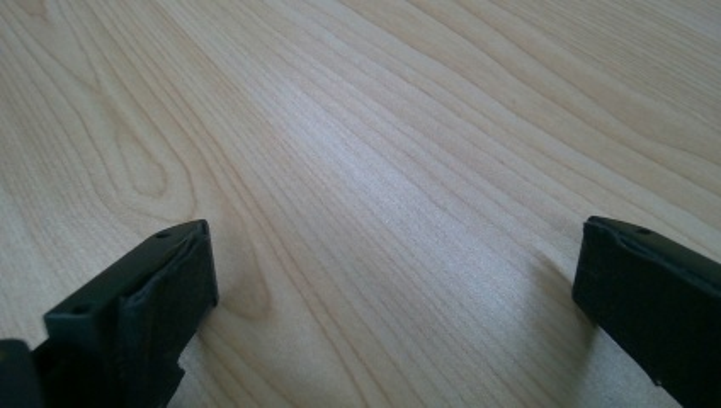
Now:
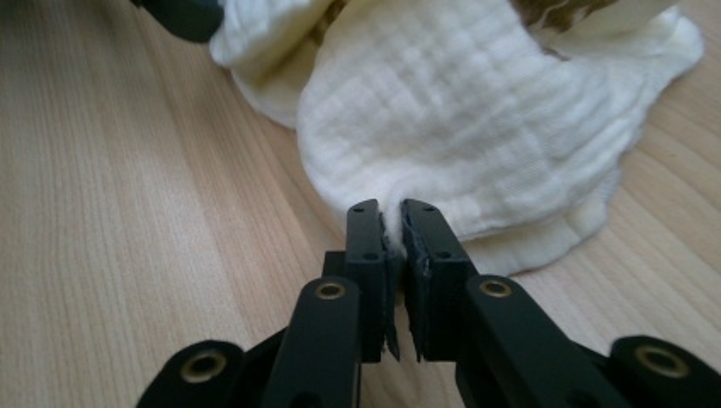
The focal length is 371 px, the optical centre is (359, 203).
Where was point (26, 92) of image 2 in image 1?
out of view
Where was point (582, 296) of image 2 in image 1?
[313, 88]
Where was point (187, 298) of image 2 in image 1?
out of view
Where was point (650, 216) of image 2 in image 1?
[373, 25]
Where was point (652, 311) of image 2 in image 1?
[369, 87]
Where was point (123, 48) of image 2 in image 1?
out of view
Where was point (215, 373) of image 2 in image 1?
on the gripper
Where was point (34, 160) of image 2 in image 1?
out of view
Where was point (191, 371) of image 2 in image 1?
on the gripper
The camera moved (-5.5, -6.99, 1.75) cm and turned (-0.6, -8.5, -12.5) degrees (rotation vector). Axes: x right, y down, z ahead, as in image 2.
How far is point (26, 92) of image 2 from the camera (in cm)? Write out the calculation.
In image 1: out of view, so can't triangulate
Depth ≈ 16.0 cm
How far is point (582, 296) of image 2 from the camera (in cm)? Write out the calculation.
In image 1: (313, 88)
Lens distortion: small
Corrected for the turn = (313, 88) rotated by (0.6, 8.5, 12.5) degrees = (394, 83)
Parallax in y = 83 - 296 = -213 px
Pixels from centre = 83 - 203 = -120 px
Depth = (focal length × move down - pixels from centre × move ahead) / parallax = (371 × (-6.99) - (-120) × 1.75) / (-213) = (-2593.29 - (-210)) / (-213) = -2383.29 / (-213) = 11.2 cm
